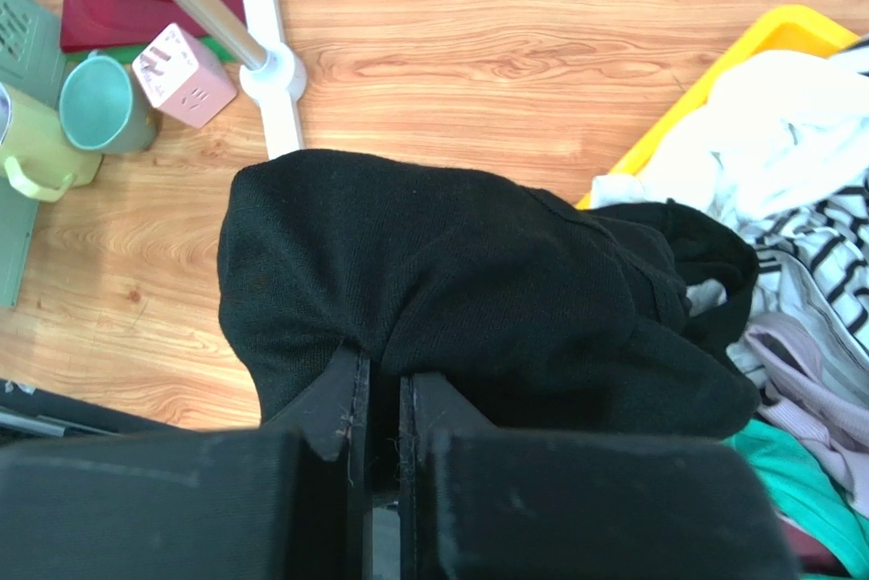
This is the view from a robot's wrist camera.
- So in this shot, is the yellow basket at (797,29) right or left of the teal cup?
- right
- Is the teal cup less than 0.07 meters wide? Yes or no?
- no
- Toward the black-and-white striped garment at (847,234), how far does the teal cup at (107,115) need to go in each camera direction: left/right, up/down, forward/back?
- right by 0.566 meters; down by 0.150 meters; back by 0.240 meters
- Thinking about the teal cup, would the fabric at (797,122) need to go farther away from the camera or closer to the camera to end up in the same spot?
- farther
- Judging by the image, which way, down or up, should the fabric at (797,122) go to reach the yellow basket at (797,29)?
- up
